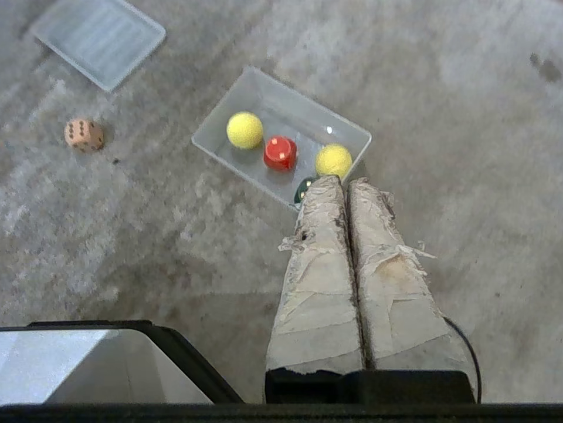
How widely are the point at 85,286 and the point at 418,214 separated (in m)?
0.625

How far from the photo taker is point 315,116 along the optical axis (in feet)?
2.306

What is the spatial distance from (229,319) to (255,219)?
184 millimetres

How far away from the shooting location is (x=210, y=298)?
2.234ft

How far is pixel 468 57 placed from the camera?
734 mm

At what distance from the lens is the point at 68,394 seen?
0.416 metres

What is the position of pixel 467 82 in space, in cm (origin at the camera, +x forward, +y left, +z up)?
(71.9, -37.0, 25.6)

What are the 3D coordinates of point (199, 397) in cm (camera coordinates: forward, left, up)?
(40.4, 8.6, -19.7)

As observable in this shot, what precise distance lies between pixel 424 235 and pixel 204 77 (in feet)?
1.808

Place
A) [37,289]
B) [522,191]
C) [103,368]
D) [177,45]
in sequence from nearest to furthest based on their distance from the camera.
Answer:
[103,368] → [522,191] → [37,289] → [177,45]

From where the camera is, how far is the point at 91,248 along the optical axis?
740 millimetres

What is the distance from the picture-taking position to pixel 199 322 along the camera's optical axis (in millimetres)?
672

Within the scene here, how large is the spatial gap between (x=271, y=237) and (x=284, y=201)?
70 mm

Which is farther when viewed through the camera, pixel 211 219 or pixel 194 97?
pixel 194 97

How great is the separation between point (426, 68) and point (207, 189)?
1.641 ft

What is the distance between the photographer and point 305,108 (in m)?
0.709

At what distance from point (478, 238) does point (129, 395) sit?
57.5 centimetres

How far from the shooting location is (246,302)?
66.9cm

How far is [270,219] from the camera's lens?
2.307ft

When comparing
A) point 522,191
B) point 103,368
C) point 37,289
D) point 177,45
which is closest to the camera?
point 103,368

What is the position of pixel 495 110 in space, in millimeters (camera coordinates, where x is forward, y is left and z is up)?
(695, -414, 195)

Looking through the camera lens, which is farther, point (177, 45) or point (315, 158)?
point (177, 45)

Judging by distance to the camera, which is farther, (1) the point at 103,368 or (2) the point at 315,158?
(2) the point at 315,158
